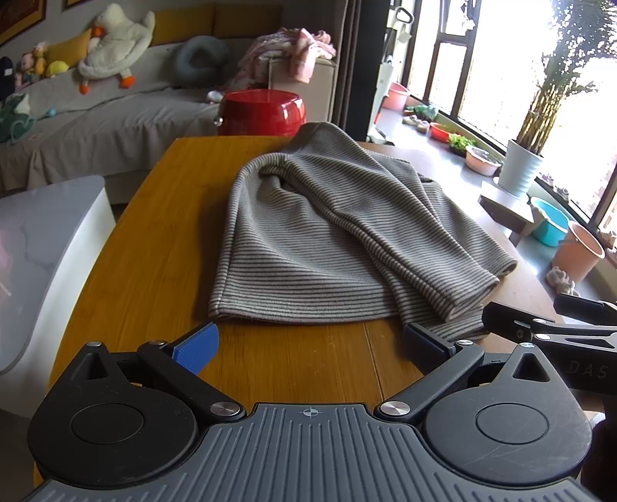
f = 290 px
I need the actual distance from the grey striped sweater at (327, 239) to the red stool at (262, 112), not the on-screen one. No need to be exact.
roughly 535 mm

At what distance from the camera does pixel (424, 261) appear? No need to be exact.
roughly 266 mm

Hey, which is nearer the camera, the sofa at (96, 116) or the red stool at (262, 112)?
the red stool

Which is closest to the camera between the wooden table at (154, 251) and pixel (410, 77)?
the wooden table at (154, 251)

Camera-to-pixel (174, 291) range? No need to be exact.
roughly 239 mm

